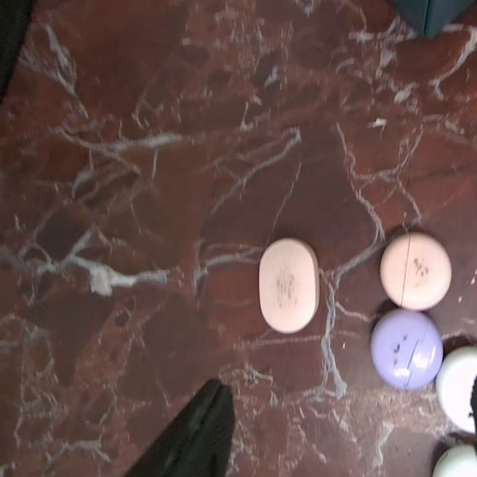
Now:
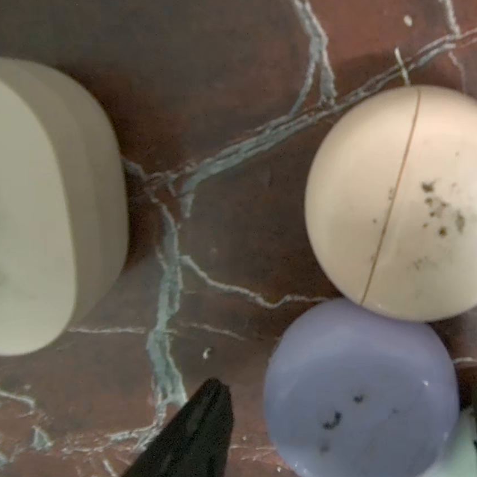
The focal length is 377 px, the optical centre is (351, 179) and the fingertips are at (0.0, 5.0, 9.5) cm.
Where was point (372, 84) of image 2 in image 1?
[396, 234]
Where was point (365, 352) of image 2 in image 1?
[404, 321]
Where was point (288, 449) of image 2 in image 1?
[382, 366]
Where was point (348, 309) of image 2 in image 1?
[397, 310]
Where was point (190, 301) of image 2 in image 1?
[338, 322]
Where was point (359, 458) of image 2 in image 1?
[409, 362]
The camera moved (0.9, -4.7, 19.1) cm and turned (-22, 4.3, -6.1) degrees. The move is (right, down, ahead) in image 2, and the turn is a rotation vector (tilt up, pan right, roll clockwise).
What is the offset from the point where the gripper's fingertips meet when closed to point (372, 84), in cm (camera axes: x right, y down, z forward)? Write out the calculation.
Same point in image 1: (396, 234)
Lens distortion: small
Corrected for the turn = (396, 234) rotated by (22, -4.3, 6.1) degrees = (369, 90)
Shift in y = 90 − 84 = 6 px, too small to triangulate
Estimated depth ≈ 9.0 cm
Right of the camera ≈ 0.5 cm
Down from the camera ≈ -2.1 cm
Offset = (right, down, depth) − fingertips = (0.5, -2.1, 9.0) − (0.0, 5.0, 9.5) = (0.5, -7.1, -0.5) cm
Would the fingertips close on that exact spot? no
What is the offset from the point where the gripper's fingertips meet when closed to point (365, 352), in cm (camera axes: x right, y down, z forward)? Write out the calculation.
Same point in image 1: (404, 321)
Lens distortion: small
Corrected for the turn = (404, 321) rotated by (22, -4.3, 6.1) degrees = (366, 173)
Shift in y = 173 − 352 = -179 px
Pixels from centre = 173 − 179 = -6 px
Depth = (focal length × move down − pixels from centre × move ahead) ÷ shift = (377 × (-4.7) − (-6) × 19.1) ÷ (-179) = (-1771.9 − (-114.6)) ÷ (-179) = -1657.3 ÷ (-179) = 9.3 cm
Right of the camera ≈ 0.4 cm
Down from the camera ≈ 4.0 cm
Offset = (right, down, depth) − fingertips = (0.4, 4.0, 9.3) − (0.0, 5.0, 9.5) = (0.4, -1.0, -0.2) cm
Would the fingertips close on that exact spot? maybe
